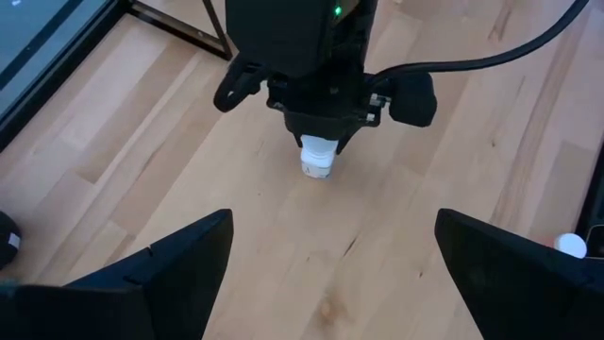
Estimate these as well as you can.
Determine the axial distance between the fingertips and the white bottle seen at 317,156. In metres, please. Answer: Looks like 0.220 metres.
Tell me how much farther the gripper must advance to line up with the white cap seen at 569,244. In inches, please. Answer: About 6.7 inches.
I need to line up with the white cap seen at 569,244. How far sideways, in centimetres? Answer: My estimate is 26.0 centimetres to the right.
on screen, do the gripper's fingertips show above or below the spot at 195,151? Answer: The gripper's fingertips appear below the spot at 195,151 in the camera image.
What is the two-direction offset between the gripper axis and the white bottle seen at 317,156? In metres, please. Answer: Move 0.003 metres to the right and 0.040 metres down.
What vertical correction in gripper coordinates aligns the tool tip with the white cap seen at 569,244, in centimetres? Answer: The gripper's vertical error to the white cap seen at 569,244, expressed in its own frame, is 11.8 centimetres down.
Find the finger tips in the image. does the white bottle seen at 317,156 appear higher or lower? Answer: The white bottle seen at 317,156 is higher in the image.
